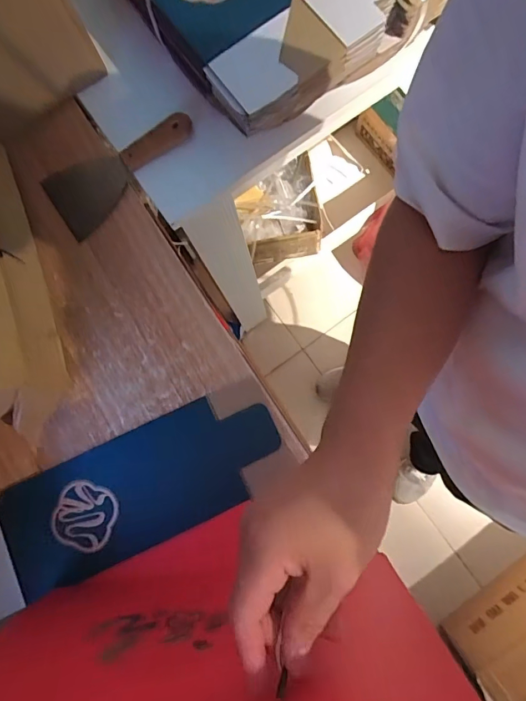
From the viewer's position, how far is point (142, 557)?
442 mm

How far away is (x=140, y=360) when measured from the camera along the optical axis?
0.480 m

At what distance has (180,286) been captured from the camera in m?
0.493

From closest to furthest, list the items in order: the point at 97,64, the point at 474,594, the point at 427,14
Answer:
the point at 427,14
the point at 97,64
the point at 474,594

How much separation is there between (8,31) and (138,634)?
567mm

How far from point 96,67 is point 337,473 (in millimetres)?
548

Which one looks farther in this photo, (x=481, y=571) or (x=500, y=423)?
(x=481, y=571)

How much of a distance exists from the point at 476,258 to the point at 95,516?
432mm

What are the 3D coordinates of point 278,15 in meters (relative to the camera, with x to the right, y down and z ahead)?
(0.015, -0.338, 0.414)

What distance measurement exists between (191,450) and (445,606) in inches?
41.97

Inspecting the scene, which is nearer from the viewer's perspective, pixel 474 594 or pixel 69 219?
pixel 69 219

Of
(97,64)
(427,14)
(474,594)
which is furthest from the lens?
(474,594)

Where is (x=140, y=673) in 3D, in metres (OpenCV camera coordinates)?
(-0.077, 0.202, 0.277)

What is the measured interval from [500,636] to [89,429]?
103.6 cm

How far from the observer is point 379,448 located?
24.7 cm

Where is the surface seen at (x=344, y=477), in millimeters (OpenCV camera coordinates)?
(45, 69, 235)

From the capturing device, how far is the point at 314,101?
47.6 cm

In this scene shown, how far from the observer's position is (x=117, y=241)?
1.635ft

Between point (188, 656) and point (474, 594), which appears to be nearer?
point (188, 656)

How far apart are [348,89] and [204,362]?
368mm

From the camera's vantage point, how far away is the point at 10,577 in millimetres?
446

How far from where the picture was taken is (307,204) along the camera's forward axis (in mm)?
967

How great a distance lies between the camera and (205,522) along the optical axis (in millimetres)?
443
